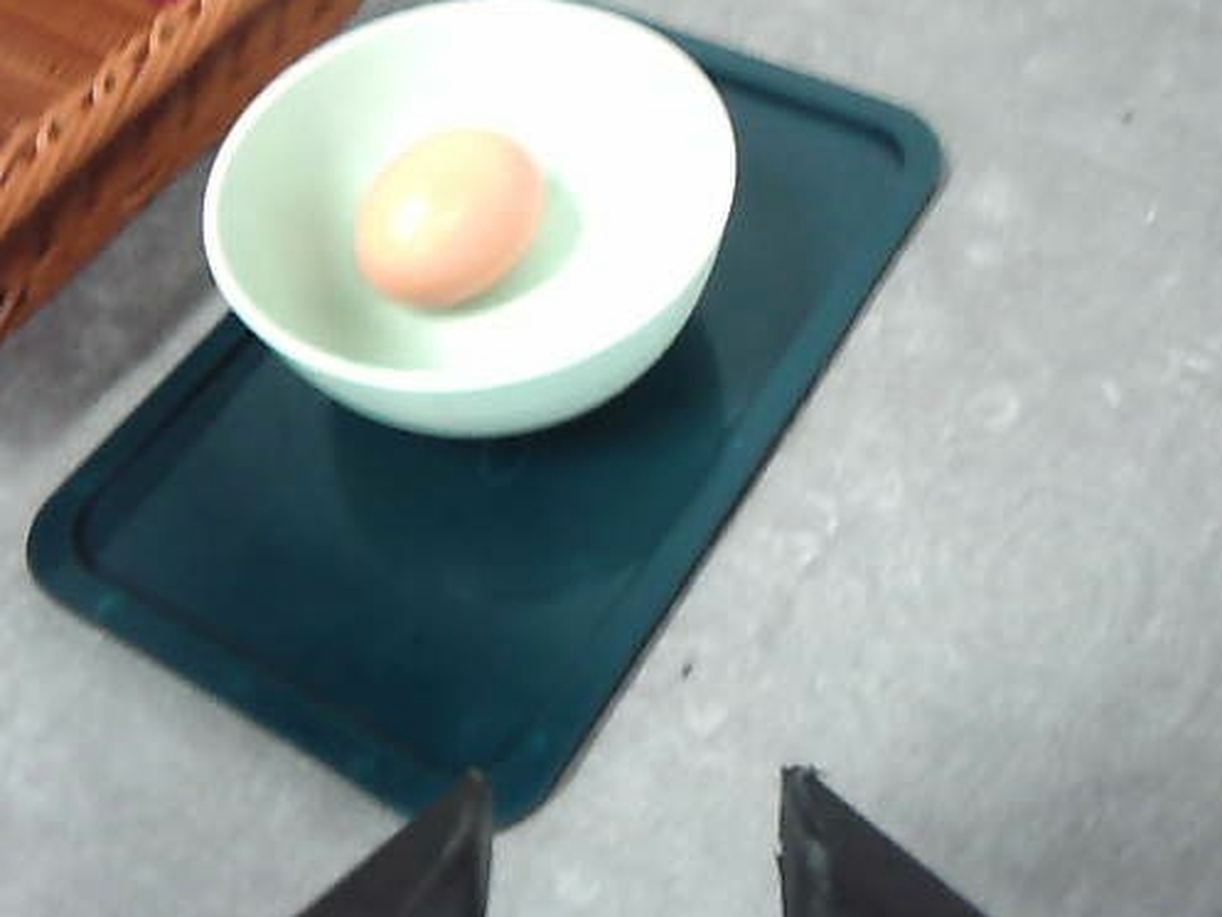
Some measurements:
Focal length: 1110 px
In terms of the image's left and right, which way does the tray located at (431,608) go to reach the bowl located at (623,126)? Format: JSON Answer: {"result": "right"}
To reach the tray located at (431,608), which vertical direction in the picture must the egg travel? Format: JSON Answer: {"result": "down"}
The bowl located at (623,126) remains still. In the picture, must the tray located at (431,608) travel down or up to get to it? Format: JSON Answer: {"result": "up"}
